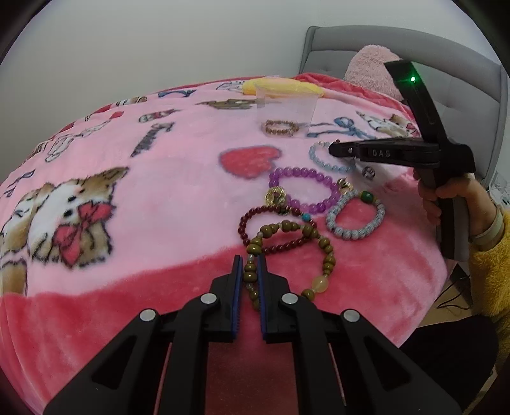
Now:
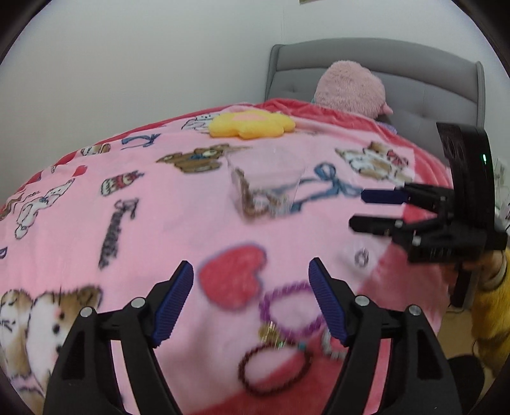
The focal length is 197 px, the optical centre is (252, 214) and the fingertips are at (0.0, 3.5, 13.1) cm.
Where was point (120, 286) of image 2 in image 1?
[148, 163]
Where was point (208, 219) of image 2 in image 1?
[235, 131]
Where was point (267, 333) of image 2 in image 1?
[273, 194]
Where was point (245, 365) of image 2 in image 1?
[247, 220]
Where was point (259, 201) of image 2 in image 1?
[281, 126]
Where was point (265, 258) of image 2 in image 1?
[280, 153]
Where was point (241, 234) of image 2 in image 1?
[262, 141]
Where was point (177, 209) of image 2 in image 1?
[209, 126]
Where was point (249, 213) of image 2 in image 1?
[270, 130]
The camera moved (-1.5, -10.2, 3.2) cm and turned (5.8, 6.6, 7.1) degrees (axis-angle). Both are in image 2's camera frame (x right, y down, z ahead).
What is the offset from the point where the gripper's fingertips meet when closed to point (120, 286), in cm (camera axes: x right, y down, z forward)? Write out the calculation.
In image 1: (148, 163)
Lens distortion: too large to triangulate
Estimated depth ≈ 16.7 cm
Right of the camera ≈ -14.4 cm
Down from the camera ≈ 7.8 cm
From the fingertips = (right, down, depth) - fingertips = (-14.4, 7.8, 16.7) - (0.0, 3.5, 13.1) = (-14.4, 4.3, 3.6) cm
Between the fingers? no
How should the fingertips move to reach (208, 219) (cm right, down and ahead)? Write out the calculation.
In image 1: (235, 131)
Lens distortion: too large to triangulate
Estimated depth ≈ 26.6 cm
Right of the camera ≈ -6.1 cm
Down from the camera ≈ 0.7 cm
From the fingertips = (right, down, depth) - fingertips = (-6.1, 0.7, 26.6) - (0.0, 3.5, 13.1) = (-6.1, -2.8, 13.5) cm
Between the fingers? no
